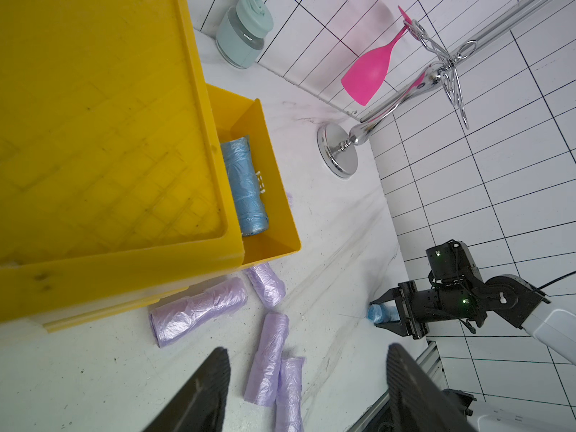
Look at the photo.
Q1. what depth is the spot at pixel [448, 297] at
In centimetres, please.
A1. Its depth is about 40.9 centimetres.

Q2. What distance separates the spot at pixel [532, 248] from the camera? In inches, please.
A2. I'd say 21.7 inches.

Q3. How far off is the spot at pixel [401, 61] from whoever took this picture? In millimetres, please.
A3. 671 millimetres, roughly.

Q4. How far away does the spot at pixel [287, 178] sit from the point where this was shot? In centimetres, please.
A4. I'd estimate 50.3 centimetres.

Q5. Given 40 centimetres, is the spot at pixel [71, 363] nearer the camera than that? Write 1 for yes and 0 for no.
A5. 1

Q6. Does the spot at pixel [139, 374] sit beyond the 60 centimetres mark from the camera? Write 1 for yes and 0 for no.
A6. 0

